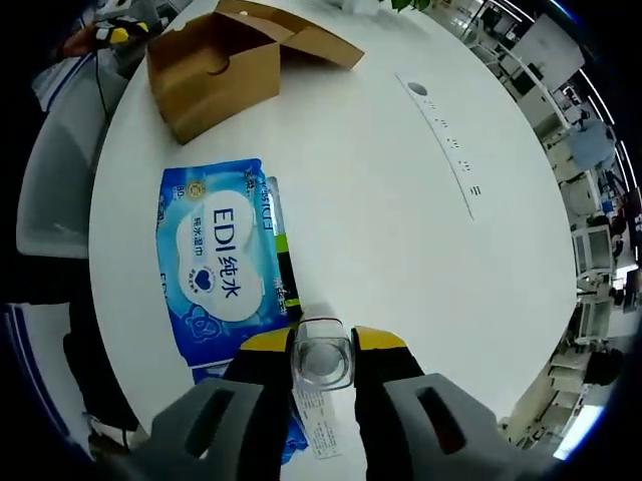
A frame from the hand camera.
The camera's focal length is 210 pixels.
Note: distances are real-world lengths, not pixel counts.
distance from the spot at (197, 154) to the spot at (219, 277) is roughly 16.4 cm
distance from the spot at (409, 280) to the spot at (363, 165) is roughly 14.2 cm
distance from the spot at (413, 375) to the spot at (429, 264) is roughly 18.8 cm
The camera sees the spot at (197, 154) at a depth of 21.5 cm.
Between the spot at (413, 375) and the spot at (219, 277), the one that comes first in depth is the spot at (413, 375).
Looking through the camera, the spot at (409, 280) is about 21.8 cm away.
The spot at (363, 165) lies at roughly 23.7 cm from the camera.
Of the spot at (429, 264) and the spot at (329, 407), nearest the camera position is the spot at (329, 407).
